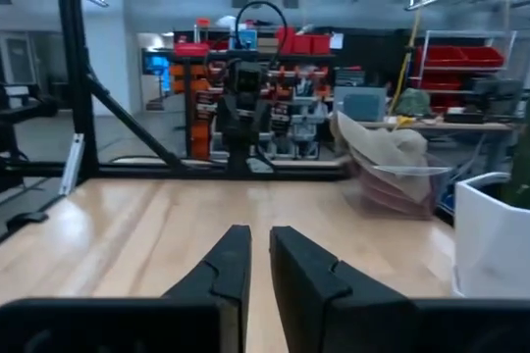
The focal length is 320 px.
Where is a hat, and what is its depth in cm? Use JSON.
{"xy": [388, 152], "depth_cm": 54.4}
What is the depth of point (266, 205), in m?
0.614
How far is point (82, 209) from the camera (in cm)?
57.7
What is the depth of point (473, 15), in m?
3.792
